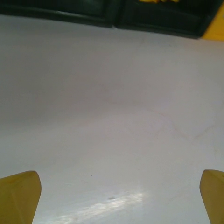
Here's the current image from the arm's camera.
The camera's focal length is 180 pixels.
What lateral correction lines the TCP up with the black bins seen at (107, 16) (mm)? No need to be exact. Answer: 11 millimeters to the left
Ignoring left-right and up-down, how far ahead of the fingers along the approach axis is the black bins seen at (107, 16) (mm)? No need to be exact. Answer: Roughly 122 millimeters
